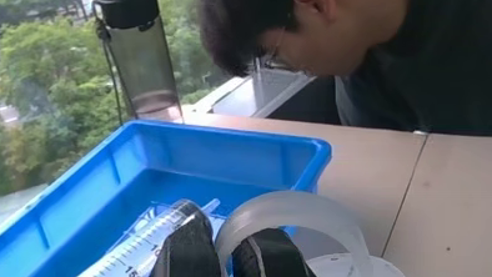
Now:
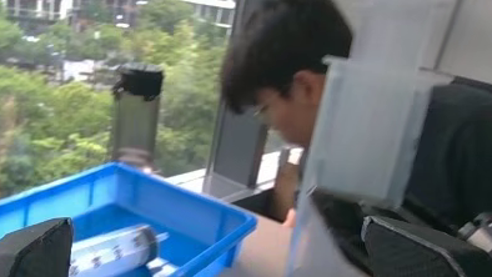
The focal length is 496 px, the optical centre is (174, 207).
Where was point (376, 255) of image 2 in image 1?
on the gripper
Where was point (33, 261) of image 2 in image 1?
on the gripper
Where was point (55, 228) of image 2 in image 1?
on the gripper
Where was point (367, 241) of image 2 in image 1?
on the gripper
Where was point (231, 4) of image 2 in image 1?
out of view
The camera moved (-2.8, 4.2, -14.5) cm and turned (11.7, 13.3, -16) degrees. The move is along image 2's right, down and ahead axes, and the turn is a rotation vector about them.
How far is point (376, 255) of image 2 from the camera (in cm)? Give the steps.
Match in image 1: it moves with the camera, so can't triangulate
Depth by eye: about 9.7 cm
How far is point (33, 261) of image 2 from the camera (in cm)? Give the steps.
Match in image 1: it moves with the camera, so can't triangulate
Depth by eye: about 7.8 cm
